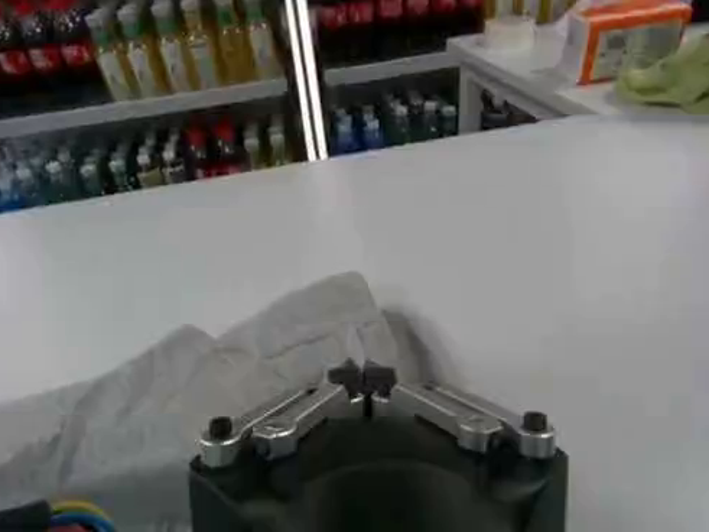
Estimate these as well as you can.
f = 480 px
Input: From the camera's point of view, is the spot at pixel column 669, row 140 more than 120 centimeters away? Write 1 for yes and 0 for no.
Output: 0
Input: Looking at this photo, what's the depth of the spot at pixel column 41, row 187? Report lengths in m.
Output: 1.224 meters
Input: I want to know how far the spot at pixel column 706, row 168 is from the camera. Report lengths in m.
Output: 0.458 meters
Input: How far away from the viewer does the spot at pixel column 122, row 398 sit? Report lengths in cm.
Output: 26.6 centimeters
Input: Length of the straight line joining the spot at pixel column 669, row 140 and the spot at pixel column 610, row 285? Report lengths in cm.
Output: 29.2 centimeters
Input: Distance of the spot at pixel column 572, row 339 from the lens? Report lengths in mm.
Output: 291 millimeters
